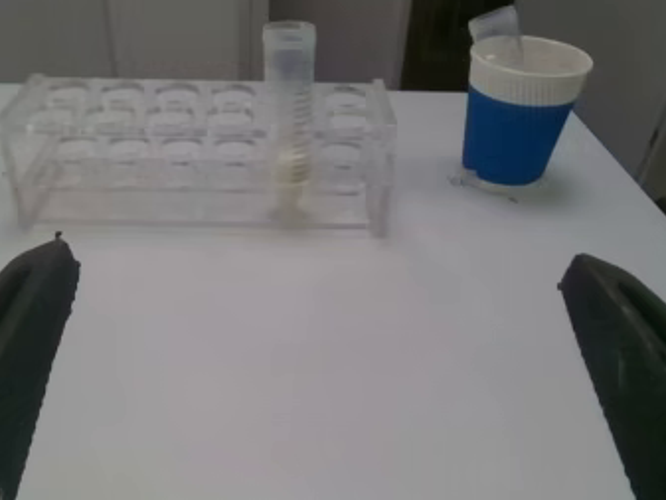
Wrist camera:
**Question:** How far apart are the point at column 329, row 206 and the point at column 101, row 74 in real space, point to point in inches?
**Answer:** 43.8

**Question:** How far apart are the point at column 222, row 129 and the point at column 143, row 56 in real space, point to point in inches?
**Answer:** 38.8

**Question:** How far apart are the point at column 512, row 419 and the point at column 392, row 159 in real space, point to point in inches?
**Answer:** 6.8

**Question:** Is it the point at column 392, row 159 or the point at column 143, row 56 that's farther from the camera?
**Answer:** point at column 143, row 56

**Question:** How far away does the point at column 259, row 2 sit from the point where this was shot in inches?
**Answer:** 42.4

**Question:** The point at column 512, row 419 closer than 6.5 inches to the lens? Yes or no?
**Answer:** no

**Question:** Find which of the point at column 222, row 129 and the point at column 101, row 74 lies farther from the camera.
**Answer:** point at column 101, row 74

